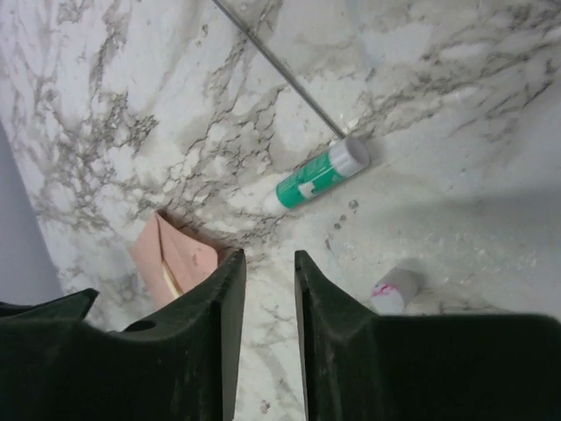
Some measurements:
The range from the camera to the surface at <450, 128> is 16.1 centimetres.
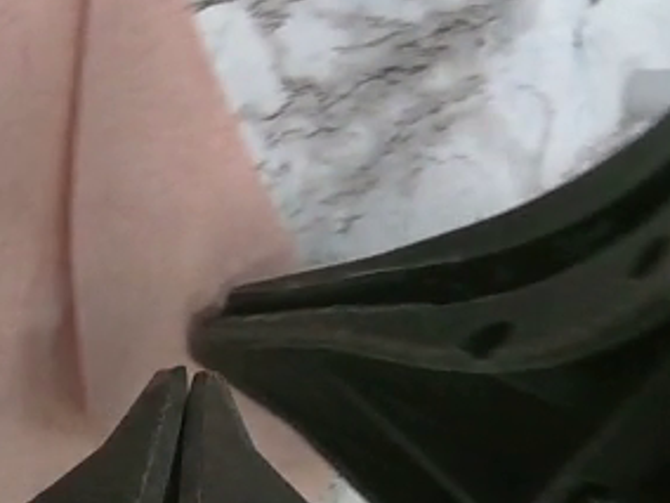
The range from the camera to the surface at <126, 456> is 10.2 centimetres.
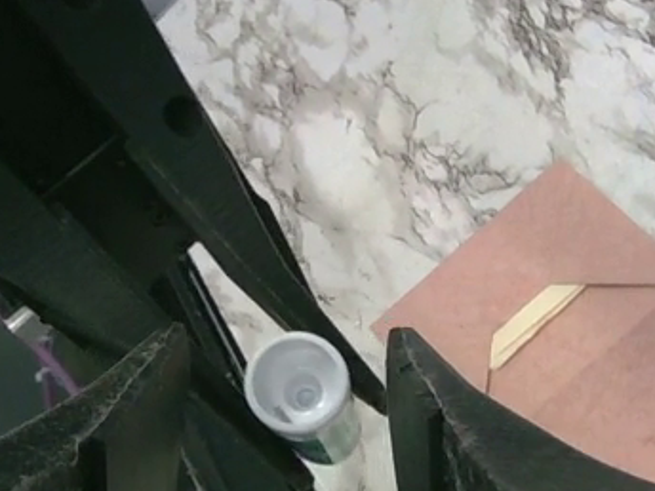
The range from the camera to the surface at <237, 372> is 54.1 centimetres.
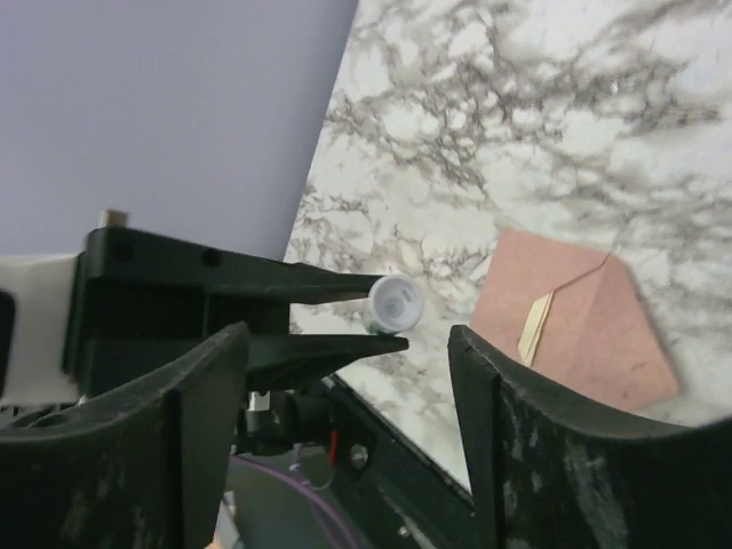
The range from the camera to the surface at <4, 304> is 16.1 centimetres.
